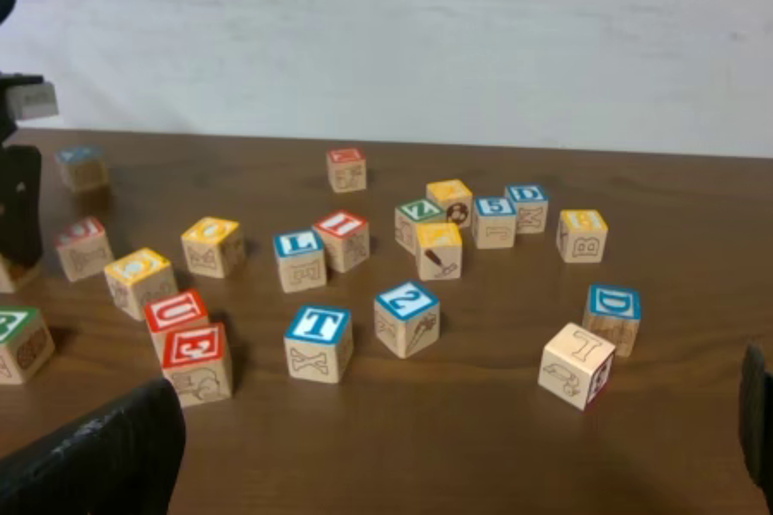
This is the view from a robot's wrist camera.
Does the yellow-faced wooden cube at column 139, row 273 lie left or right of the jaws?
The yellow-faced wooden cube at column 139, row 273? left.
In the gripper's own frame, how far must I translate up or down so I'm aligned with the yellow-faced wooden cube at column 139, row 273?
Shift 99 mm down.
